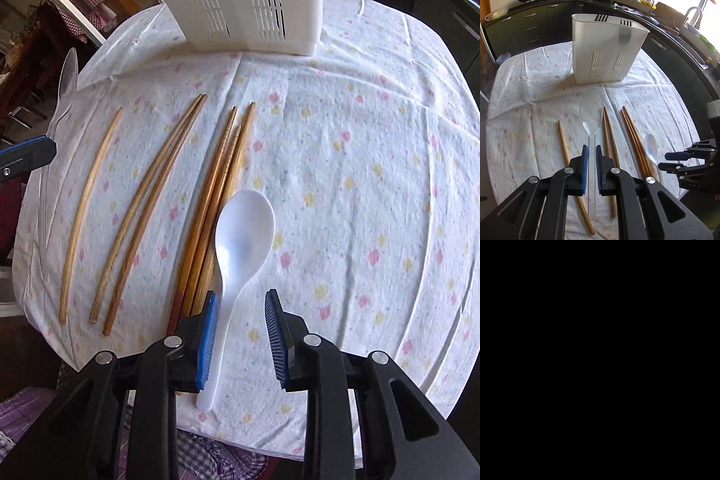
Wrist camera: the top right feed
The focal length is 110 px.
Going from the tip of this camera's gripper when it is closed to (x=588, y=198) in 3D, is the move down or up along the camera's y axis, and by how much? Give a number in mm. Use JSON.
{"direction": "down", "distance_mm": 103}

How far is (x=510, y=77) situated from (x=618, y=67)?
299 mm

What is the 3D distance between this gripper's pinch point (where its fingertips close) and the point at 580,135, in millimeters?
87

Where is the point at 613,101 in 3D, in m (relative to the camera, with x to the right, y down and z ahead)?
(0.032, -0.043, 0.259)

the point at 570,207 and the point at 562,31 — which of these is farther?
the point at 562,31

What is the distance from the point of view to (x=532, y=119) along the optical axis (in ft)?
0.673

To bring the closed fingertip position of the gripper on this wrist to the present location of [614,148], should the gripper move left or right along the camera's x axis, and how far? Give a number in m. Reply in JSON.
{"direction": "right", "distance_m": 0.038}

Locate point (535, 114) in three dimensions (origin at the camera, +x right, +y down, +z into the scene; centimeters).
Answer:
(-13.5, -1.2, 21.0)

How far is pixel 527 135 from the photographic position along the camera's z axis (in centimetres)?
18.9

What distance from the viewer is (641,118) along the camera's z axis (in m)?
0.256

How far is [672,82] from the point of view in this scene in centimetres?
58.7

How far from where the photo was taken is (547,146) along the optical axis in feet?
0.624

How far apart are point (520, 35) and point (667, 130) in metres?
1.872

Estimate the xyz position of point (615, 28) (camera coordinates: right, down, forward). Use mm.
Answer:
(30, -150, 143)

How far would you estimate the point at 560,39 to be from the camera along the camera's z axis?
1426mm

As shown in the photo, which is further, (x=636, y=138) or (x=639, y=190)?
(x=636, y=138)

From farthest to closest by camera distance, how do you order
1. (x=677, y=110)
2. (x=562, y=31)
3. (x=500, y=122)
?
1. (x=562, y=31)
2. (x=677, y=110)
3. (x=500, y=122)

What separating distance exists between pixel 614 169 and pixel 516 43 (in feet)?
6.203

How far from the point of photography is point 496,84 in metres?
0.219

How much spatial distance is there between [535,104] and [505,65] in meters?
0.238

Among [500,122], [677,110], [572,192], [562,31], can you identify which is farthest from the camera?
[562,31]

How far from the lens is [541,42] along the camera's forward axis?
1.283 meters

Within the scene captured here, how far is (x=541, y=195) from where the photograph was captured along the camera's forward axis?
0.058 m

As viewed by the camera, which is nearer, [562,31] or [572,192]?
[572,192]

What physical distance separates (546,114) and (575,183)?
18.2 cm

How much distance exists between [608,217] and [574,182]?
0.165 metres

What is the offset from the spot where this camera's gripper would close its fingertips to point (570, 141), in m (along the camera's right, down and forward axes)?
(-0.044, 0.004, 0.074)
